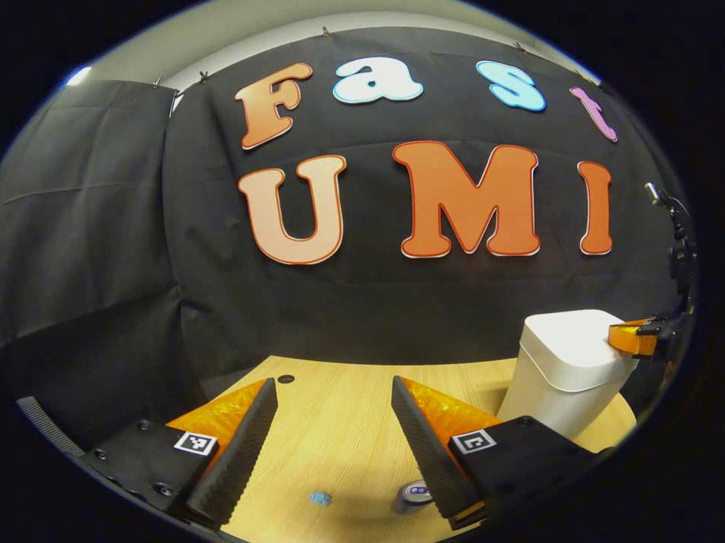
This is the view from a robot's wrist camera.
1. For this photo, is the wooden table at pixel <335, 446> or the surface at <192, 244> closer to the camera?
wooden table at pixel <335, 446>
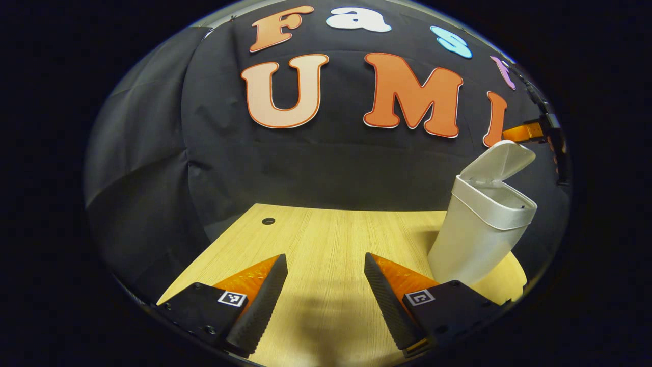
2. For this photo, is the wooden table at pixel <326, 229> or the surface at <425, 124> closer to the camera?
surface at <425, 124>
